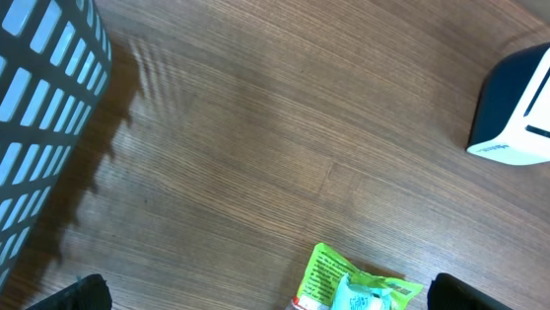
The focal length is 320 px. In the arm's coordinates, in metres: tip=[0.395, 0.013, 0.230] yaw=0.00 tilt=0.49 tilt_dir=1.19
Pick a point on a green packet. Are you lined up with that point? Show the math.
Green packet: pixel (327, 266)
Spot straight below the gripper: (224, 209)
Error right in the image: about 0.107 m
Error up in the image: about -0.057 m
Image right, in the arm's axes = (cos(yaw), sin(yaw)) = (cos(0.00), sin(0.00)) = (1.000, 0.000)
Image up, in the arm's axes = (-sin(yaw), cos(yaw)) = (0.000, 1.000)
Move = error right * image right + error up * image up = 0.107 * (1.000, 0.000) + (-0.057) * (0.000, 1.000) = (0.107, -0.057) m
Target = tip + move = (0.395, 0.013) + (0.107, -0.057) = (0.502, -0.044) m
Length of the move = sqrt(0.107^2 + (-0.057)^2) = 0.121 m
Lined up (within 0.02 m)? 0.121 >= 0.02, so no
